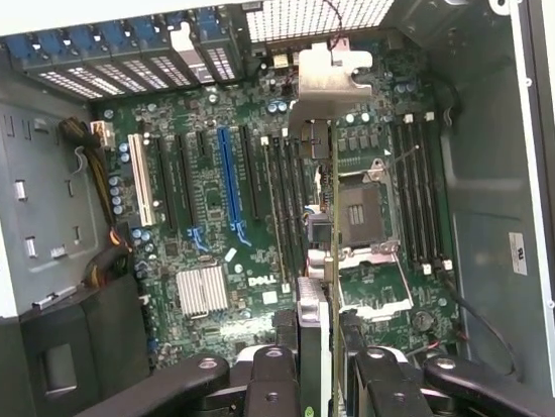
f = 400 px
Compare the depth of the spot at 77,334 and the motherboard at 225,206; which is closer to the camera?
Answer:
The spot at 77,334
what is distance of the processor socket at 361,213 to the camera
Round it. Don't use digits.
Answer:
Thirty-eight centimetres
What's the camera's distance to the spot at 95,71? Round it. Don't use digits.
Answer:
Thirty centimetres
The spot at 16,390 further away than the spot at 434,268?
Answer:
No
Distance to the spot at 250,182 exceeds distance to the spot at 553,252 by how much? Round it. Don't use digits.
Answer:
Fourteen centimetres
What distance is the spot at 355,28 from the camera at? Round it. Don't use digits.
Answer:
Thirty-four centimetres
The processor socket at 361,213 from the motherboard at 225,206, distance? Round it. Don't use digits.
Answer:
Thirteen centimetres
